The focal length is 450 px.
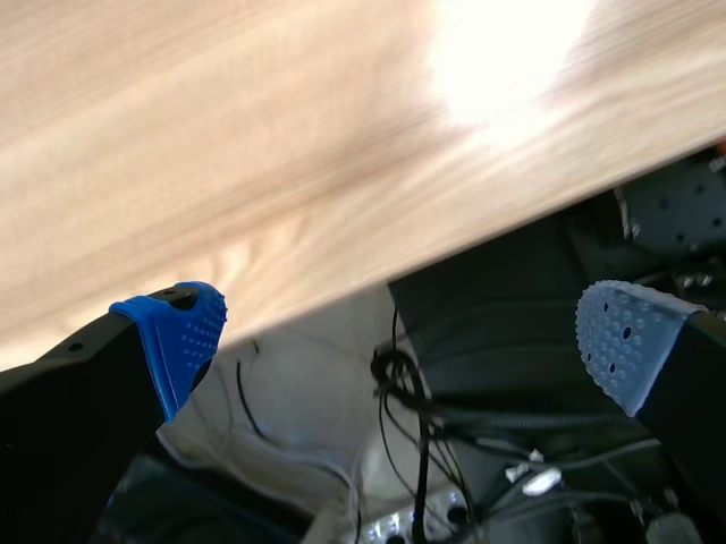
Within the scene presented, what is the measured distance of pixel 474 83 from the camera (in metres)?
0.172

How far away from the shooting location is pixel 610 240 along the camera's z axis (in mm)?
367

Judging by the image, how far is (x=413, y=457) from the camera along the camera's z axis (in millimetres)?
844

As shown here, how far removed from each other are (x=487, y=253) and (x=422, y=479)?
405mm

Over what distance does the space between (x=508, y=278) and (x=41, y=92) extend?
0.339 metres

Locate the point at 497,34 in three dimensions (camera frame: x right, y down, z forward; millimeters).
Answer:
(51, -96, 172)

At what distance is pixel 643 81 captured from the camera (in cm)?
16.3

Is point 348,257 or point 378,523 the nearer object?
point 348,257

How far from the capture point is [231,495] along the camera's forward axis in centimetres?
81.6

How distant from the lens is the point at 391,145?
174mm

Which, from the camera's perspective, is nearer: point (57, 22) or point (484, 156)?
point (484, 156)

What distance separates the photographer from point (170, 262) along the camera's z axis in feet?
0.602

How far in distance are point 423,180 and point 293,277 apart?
63mm

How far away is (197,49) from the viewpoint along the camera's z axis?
190 mm

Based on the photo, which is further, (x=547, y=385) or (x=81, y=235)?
(x=547, y=385)

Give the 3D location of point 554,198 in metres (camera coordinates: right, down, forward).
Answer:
(0.070, -0.031, 0.165)

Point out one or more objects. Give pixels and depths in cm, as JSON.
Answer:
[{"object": "bench", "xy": [227, 136], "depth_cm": 18.5}]

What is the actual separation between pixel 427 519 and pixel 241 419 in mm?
409
